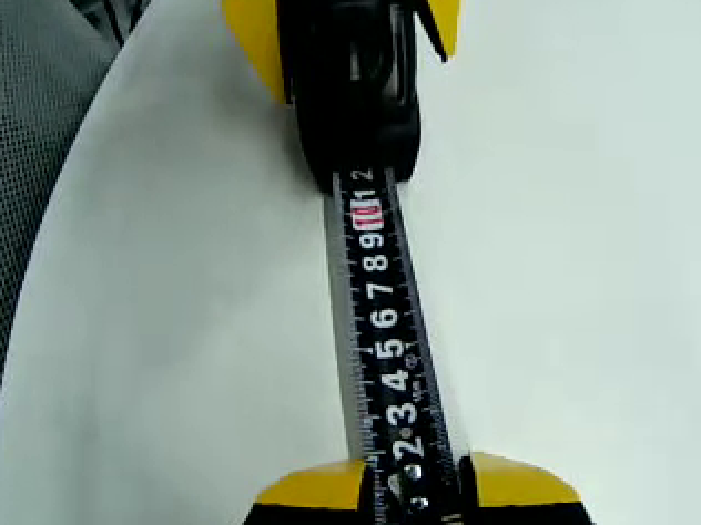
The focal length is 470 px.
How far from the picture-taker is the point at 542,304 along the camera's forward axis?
147 mm

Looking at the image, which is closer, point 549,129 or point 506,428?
point 506,428

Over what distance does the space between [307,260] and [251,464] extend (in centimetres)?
7.3

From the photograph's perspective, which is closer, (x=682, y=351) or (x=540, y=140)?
(x=682, y=351)

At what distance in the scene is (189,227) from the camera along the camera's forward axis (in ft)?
0.591

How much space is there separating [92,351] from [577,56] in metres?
0.275

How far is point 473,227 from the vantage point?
0.546ft

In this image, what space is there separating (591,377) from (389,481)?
7.1cm

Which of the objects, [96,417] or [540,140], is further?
[540,140]

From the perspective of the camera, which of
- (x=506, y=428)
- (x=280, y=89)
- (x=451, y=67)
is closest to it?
(x=506, y=428)

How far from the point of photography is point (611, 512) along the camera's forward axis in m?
0.108

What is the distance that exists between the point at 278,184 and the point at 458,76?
10.6cm

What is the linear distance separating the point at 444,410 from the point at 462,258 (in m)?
0.055

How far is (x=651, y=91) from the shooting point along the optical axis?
0.202m

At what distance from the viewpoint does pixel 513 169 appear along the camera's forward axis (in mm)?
180

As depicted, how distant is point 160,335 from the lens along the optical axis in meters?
0.155

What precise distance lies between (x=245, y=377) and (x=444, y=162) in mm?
113

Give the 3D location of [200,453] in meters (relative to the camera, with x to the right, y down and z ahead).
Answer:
(-0.047, 0.059, 0.132)

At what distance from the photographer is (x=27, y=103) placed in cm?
22.1

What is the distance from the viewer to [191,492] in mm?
126

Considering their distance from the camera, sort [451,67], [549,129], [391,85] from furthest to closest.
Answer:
1. [451,67]
2. [549,129]
3. [391,85]

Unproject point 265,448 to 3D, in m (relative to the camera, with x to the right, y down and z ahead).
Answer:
(-0.026, 0.056, 0.132)

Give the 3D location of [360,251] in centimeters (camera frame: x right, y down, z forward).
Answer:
(0.3, -0.4, 15.4)
